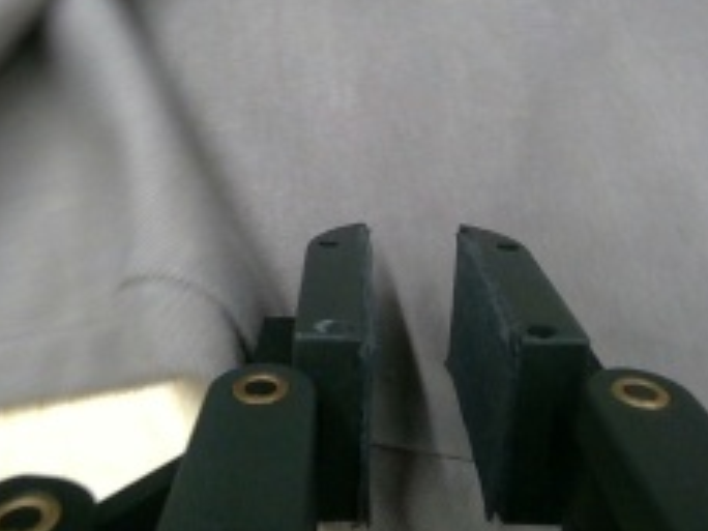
Q1. How far would I have to move to get from the surface at x=669, y=367 to the surface at x=600, y=76 in a straight line?
A1. 6.7 centimetres

Q2. Which is at a greater distance from the camera, the surface at x=66, y=405 or the surface at x=60, y=147?
A2. the surface at x=60, y=147

Q3. Looking at this photo, is the shorts at pixel x=619, y=94 or the surface at x=495, y=470 farther from where the picture was taken?
A3. the shorts at pixel x=619, y=94

Q4. Which is nearer to the camera, would you say: the surface at x=600, y=76 or the surface at x=669, y=367?
A4. the surface at x=669, y=367

Q5. Estimate depth: the surface at x=361, y=290.
A5. 8.0 centimetres

Q6. What is the true 3D distance from the surface at x=687, y=38 to the shorts at pixel x=619, y=94?
A6. 2.2 centimetres

Q7. For this image, determine the depth of the surface at x=687, y=38.
A7. 14.1 centimetres

